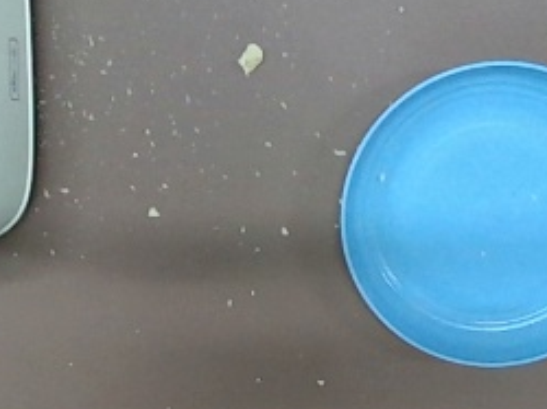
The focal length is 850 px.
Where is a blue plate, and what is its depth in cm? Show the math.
Location: (497, 219)
Edge pixels: (497, 62), (497, 366)
Size in the image = 366 - 62 = 304 px
Actual size ~ 20.1 cm
Depth = focal length * actual size / size in the image = 850 * 20.1 / 304 = 56.2 cm
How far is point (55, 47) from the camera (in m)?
0.56
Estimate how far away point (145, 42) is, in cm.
55.3
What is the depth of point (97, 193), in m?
0.57
